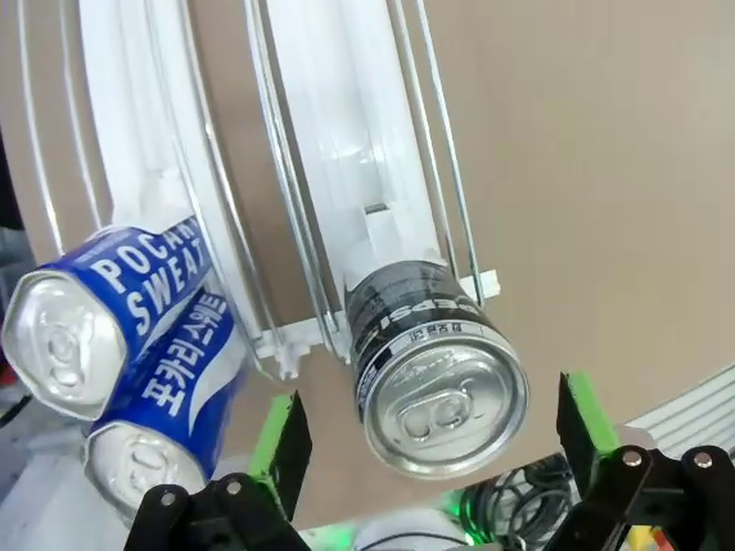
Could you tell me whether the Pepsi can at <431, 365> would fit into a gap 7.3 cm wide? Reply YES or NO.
YES.
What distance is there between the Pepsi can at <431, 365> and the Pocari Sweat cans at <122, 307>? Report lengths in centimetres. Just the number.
9.9
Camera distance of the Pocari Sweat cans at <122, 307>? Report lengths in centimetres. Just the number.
12.6
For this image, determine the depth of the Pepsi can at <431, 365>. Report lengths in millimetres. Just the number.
136
